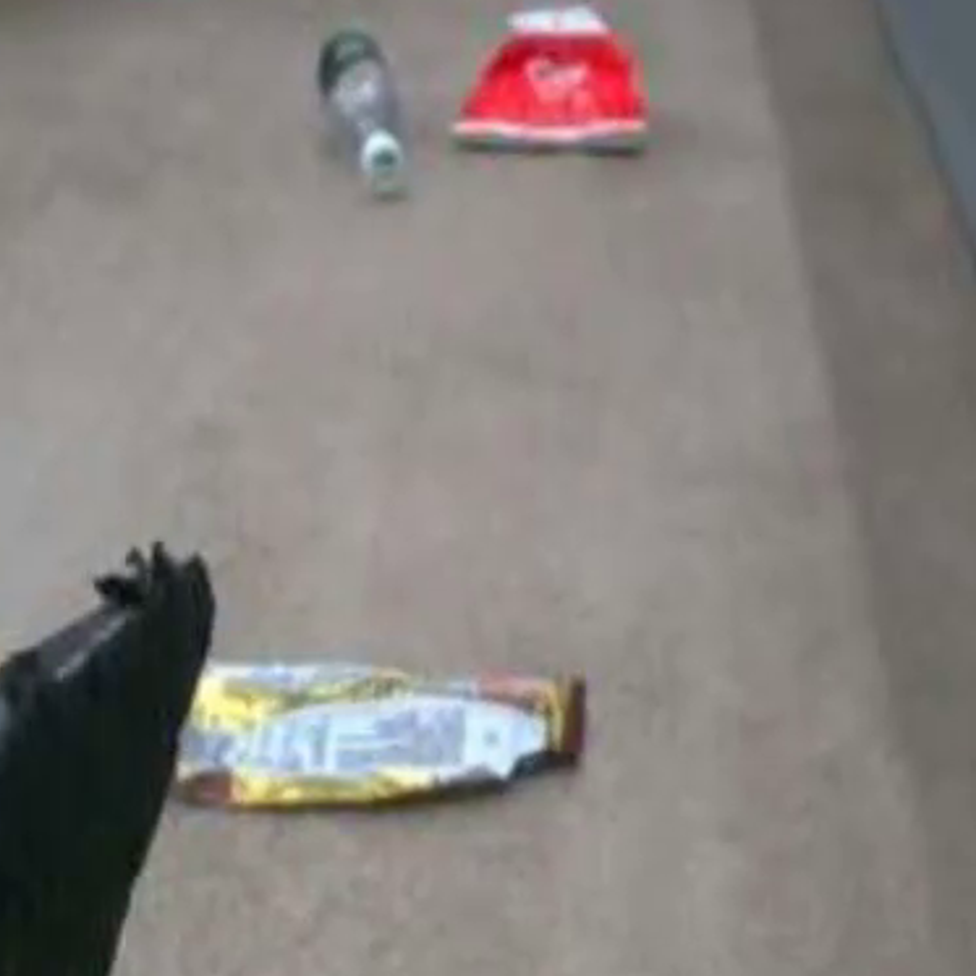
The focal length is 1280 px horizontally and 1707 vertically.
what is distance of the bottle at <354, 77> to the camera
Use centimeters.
~102.2cm

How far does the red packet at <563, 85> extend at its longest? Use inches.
~5.6in

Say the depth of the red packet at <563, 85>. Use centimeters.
~105.2cm

